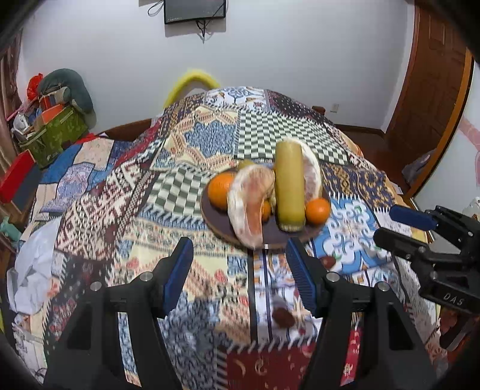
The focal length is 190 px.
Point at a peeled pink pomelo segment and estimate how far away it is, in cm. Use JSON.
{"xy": [254, 182], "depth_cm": 22.0}
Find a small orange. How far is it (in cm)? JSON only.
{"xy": [317, 210], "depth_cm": 21.3}
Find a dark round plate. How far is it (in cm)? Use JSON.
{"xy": [275, 238], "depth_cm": 21.5}
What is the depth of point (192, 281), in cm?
18.6
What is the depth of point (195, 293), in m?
0.176
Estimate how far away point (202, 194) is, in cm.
27.7
